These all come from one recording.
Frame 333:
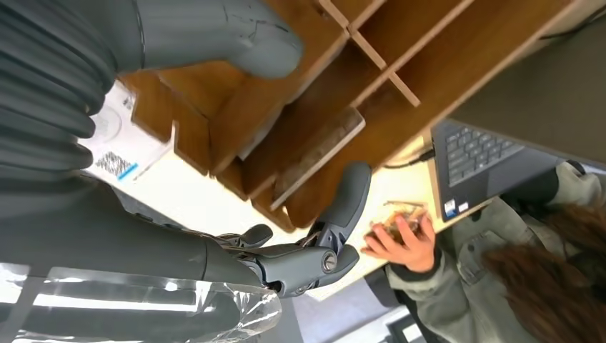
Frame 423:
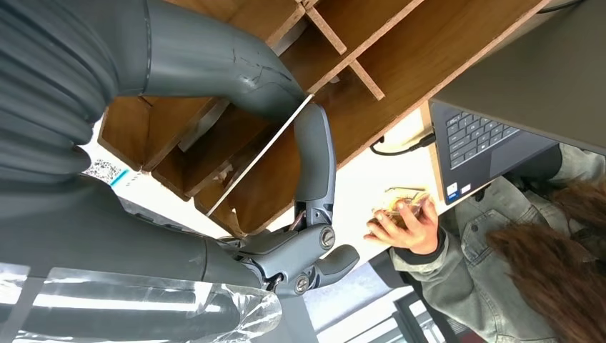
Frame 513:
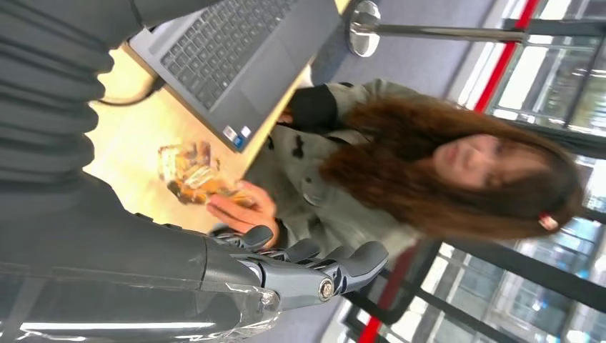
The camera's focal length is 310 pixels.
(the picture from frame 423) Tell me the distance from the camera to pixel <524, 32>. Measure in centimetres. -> 31.7 cm
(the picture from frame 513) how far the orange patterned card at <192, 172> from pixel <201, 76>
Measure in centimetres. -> 16.8 cm
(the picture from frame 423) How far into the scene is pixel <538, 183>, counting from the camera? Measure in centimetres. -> 72.5 cm
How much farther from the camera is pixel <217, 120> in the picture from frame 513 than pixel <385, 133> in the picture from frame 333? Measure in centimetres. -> 35.9 cm
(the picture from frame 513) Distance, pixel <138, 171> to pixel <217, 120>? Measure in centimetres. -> 15.3 cm
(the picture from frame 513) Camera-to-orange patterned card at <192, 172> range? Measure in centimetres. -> 55.2 cm
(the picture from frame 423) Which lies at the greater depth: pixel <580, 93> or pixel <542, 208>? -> pixel <542, 208>
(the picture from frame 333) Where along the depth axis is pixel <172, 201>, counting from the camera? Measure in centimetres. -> 34.0 cm
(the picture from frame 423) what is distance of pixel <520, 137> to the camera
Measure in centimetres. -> 45.5 cm
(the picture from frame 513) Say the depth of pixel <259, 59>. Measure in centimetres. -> 56.8 cm
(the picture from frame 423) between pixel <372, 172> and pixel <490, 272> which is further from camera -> pixel <490, 272>
